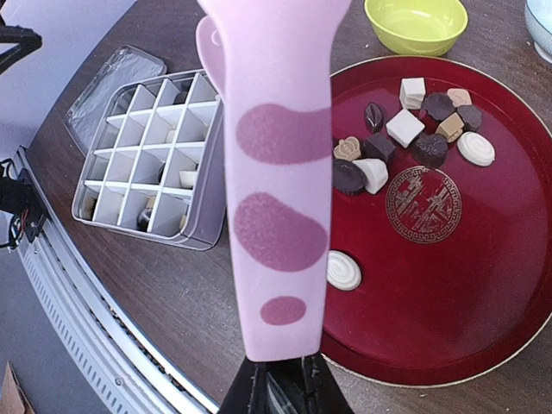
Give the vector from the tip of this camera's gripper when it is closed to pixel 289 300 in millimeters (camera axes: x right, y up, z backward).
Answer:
(1, 32, 25)

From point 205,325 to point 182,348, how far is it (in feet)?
0.129

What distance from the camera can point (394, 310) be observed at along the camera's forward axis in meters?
0.217

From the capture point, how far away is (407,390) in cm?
19.6

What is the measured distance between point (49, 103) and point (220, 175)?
1.835ft

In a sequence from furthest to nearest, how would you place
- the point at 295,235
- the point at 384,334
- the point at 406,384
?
the point at 384,334 > the point at 406,384 > the point at 295,235

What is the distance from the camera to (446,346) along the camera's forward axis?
19.5 centimetres

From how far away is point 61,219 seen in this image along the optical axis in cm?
37.3

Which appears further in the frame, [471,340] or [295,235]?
[471,340]

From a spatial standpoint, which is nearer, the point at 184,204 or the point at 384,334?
the point at 384,334

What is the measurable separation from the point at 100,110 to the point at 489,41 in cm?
58.1

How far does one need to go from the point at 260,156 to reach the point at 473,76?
28.7cm

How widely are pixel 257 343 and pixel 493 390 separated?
249 mm

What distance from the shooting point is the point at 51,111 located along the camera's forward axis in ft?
1.625

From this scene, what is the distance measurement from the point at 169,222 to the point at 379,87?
9.92 inches

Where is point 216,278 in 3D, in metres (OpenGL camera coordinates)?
(-0.061, -0.071, -0.273)

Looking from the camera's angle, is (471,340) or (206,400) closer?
(471,340)

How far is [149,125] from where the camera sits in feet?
0.946

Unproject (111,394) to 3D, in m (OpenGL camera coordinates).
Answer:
(-0.205, -0.230, -0.262)

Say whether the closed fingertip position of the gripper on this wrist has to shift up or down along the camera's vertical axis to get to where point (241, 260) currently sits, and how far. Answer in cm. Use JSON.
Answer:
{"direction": "up", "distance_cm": 4.2}

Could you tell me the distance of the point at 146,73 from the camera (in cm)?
39.9

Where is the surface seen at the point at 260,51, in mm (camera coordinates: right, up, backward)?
(-4, 32, -56)

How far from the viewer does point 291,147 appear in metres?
0.061

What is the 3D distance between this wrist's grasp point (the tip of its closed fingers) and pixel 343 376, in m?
0.161

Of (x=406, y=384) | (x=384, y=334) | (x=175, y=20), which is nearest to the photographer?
(x=406, y=384)

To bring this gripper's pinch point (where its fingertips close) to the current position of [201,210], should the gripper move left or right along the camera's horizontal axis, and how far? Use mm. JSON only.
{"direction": "left", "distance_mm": 70}

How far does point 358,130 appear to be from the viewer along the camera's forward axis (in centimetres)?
27.1
